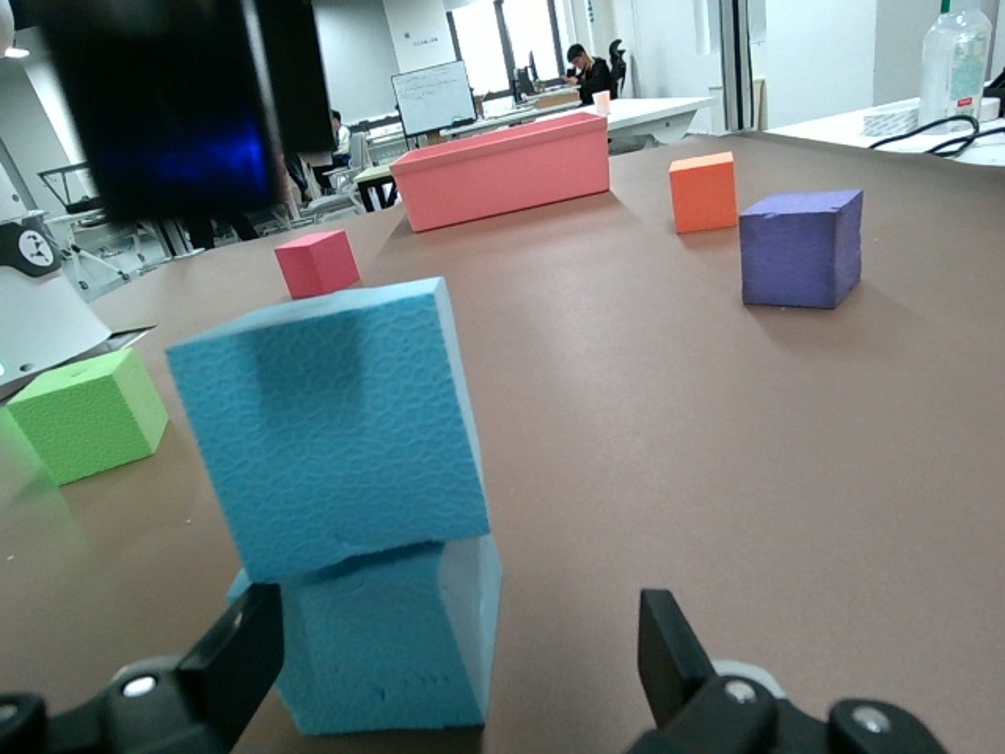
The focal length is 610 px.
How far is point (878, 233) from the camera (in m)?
0.50
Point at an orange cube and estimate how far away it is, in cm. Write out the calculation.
Location: (702, 181)
Edge pixels: (699, 157), (708, 228)
Size in the image = √((708 − 699)² + (228 − 157)²) = 72 px
Real size ≈ 7.1 cm
Distance = focal length × real size ÷ size in the image = 610 × 7.1 ÷ 72 = 60.2 cm
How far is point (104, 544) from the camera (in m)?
0.31
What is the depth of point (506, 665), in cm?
19.6
